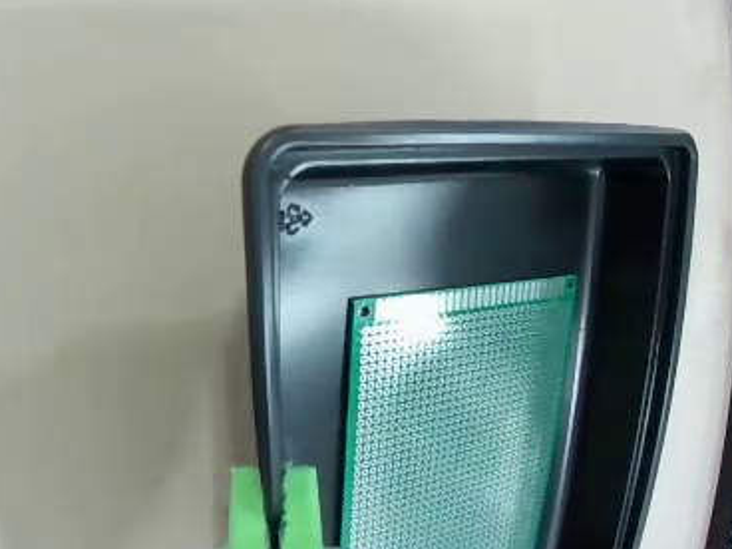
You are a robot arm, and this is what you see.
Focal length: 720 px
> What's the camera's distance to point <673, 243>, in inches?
7.0 inches
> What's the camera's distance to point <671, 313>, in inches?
7.1 inches
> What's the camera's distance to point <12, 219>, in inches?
6.7 inches
